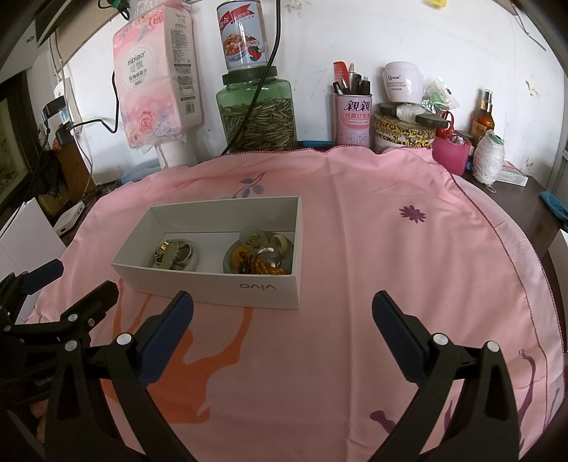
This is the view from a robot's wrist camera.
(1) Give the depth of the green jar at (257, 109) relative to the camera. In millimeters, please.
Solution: approximately 273 mm
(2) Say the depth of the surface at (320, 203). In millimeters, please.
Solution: approximately 267 mm
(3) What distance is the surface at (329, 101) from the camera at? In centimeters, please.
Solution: approximately 33.0 cm
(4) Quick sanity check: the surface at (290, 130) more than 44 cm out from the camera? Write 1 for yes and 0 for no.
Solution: 0
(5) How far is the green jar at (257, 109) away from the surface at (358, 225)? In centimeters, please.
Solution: approximately 20.9 cm
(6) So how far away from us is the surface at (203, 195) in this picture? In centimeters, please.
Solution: approximately 30.8 cm
